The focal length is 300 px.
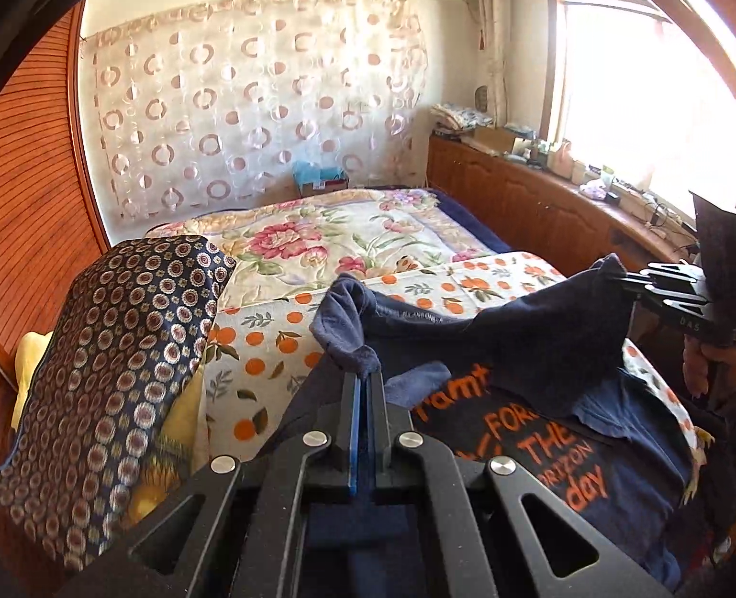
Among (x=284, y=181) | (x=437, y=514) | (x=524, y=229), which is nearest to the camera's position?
(x=437, y=514)

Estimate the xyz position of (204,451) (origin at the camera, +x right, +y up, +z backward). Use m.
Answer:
(-0.127, -0.118, -0.182)

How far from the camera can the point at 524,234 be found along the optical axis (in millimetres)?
1440

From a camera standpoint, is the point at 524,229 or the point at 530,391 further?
the point at 524,229

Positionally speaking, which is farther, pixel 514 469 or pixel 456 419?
pixel 456 419

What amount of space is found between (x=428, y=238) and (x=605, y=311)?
85.8 centimetres

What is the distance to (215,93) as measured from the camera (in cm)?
126.0

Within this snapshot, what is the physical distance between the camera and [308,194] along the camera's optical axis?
1.71 metres

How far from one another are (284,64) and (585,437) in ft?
6.70

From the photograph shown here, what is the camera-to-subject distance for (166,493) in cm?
11.8

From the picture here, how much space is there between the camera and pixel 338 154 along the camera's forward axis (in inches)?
71.22

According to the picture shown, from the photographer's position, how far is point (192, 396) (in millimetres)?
183

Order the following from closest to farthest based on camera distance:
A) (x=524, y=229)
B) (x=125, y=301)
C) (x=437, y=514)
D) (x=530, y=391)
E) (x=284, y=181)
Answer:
(x=437, y=514)
(x=125, y=301)
(x=530, y=391)
(x=524, y=229)
(x=284, y=181)

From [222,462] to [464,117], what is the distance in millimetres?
2133

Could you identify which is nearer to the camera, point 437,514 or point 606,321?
point 437,514

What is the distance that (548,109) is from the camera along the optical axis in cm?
134.9

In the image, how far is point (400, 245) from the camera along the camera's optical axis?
38.23 inches

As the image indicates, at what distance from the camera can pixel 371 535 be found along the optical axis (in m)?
0.14

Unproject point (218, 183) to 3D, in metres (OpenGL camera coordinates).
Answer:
(-0.946, 0.747, -1.616)

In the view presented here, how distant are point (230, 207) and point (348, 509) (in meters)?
1.96

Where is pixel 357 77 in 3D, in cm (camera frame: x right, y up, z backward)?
(-6.2, 142.9, -151.0)

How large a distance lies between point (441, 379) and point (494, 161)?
167.9cm

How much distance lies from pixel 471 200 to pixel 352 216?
1014mm
